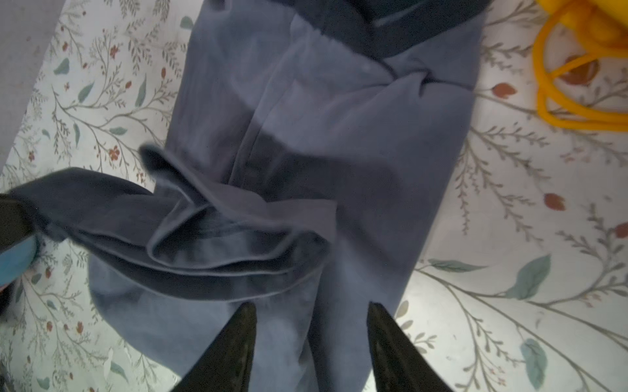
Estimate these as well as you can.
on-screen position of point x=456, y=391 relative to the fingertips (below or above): below
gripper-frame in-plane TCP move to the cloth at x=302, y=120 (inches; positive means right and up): -0.3, 2.5
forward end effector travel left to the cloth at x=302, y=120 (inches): 3.4
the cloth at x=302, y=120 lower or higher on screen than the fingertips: higher
